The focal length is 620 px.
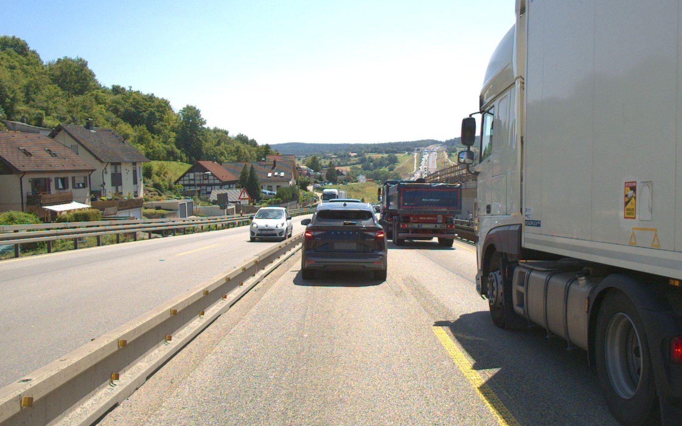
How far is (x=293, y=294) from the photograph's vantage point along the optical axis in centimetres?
1100

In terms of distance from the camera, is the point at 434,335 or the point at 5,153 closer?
the point at 434,335

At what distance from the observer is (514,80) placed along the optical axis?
7.43 metres

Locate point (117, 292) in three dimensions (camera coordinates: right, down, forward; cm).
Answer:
(-394, 135, 1107)

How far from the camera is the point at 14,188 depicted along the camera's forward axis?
5863 centimetres

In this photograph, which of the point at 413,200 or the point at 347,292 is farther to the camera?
the point at 413,200

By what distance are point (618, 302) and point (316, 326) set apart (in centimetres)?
426

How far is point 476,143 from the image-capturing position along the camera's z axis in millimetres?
8823

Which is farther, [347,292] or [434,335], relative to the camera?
[347,292]

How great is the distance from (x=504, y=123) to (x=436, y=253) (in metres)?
13.5

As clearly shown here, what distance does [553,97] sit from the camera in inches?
232

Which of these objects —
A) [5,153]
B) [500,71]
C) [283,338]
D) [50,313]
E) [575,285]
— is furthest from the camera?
[5,153]

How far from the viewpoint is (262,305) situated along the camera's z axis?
977cm

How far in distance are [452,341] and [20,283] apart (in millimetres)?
9096

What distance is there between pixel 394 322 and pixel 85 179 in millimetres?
67719

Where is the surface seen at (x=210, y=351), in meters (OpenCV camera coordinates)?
(-1.40, 1.42, 6.75)

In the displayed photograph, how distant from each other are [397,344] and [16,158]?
61.7 meters

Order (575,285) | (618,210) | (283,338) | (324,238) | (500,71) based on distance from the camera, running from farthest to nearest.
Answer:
(324,238)
(500,71)
(283,338)
(575,285)
(618,210)

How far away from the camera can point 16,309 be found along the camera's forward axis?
9249 mm

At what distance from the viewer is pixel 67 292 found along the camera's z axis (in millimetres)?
11016

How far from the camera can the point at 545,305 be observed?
6335mm

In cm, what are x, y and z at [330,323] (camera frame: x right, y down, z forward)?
(-13, 139, 823)

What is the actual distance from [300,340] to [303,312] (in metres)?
1.96
